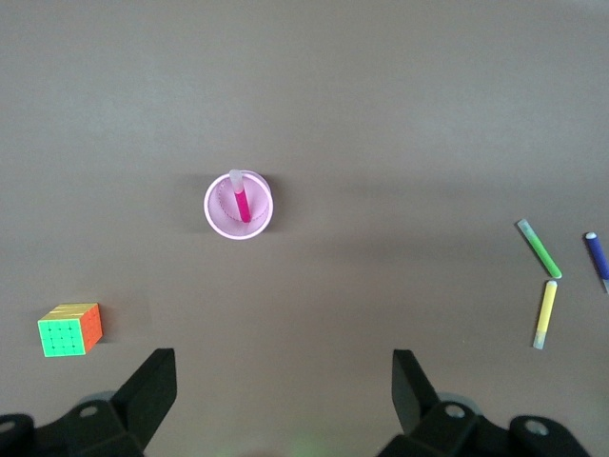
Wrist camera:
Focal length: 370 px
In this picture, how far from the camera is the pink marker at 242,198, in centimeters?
51.0cm
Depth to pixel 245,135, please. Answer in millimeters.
560mm
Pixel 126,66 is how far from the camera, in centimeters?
52.5cm
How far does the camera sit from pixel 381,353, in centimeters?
66.3cm
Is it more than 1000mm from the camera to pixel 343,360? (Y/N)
N
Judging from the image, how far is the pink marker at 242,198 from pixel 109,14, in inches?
12.4in
